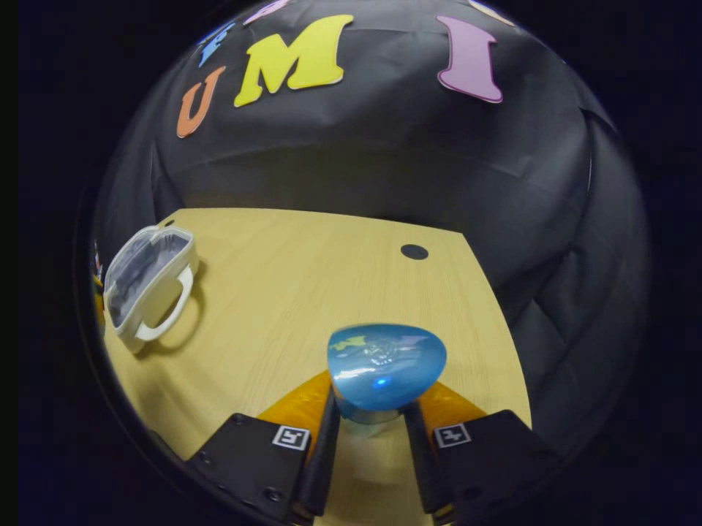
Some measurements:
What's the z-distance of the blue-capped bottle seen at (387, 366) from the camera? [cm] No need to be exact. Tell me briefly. Close to 9 cm.
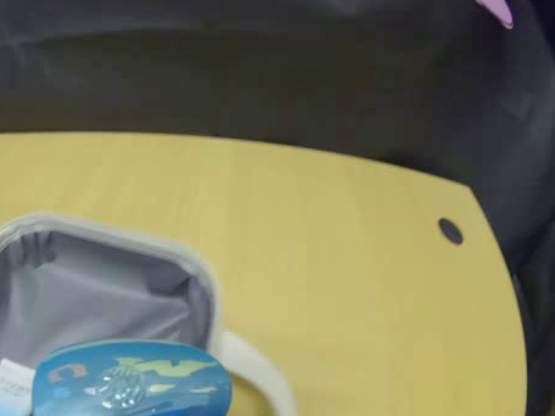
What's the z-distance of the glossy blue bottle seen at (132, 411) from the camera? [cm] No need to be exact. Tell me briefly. Close to 8 cm.
